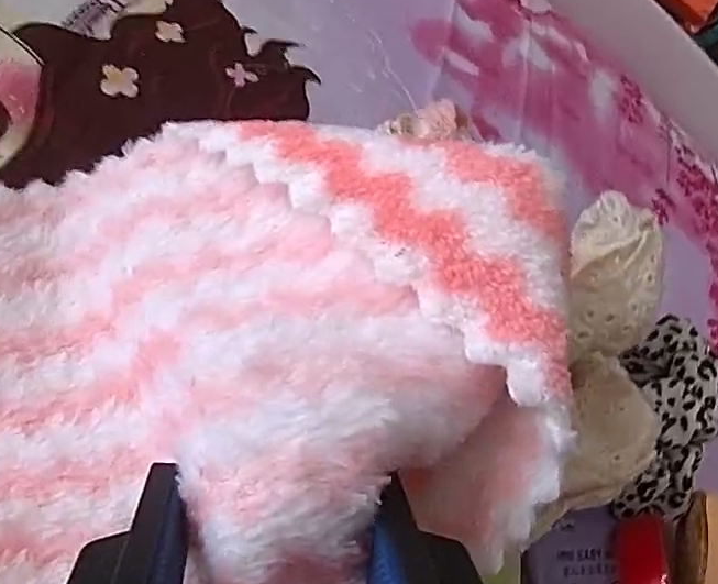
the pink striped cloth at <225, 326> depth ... 13 cm
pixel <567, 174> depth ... 30 cm
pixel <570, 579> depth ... 19 cm
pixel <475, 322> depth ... 12 cm
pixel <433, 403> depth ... 11 cm
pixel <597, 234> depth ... 16 cm
